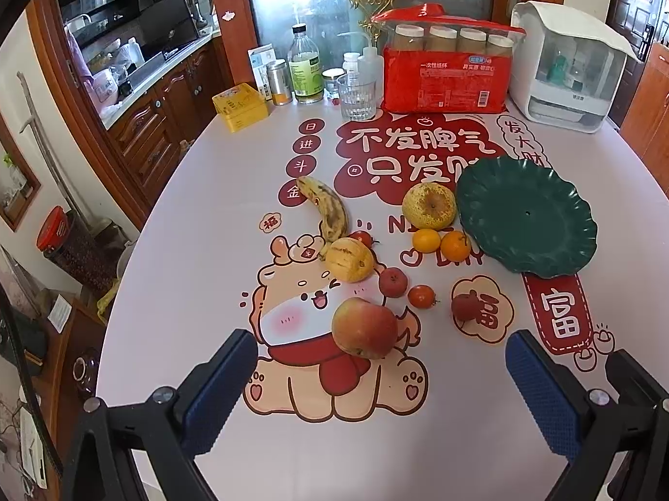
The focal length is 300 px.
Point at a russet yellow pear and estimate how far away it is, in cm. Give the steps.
Position in the image: (430, 205)
Opposite edges: (402, 206), (456, 206)
Size in pixels = 456 − 402 = 54 px
True size ≈ 7.2 cm
Depth = focal length × true size / size in pixels = 300 × 7.2 / 54 = 40.0 cm
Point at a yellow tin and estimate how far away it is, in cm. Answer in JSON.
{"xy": [241, 106], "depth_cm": 57.0}
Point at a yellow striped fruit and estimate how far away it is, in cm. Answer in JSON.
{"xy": [352, 258], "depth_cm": 32.8}
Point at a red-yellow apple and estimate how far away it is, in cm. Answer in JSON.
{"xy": [364, 327], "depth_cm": 27.4}
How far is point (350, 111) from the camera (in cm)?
57.6
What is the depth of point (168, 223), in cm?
43.4
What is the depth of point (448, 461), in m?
0.24
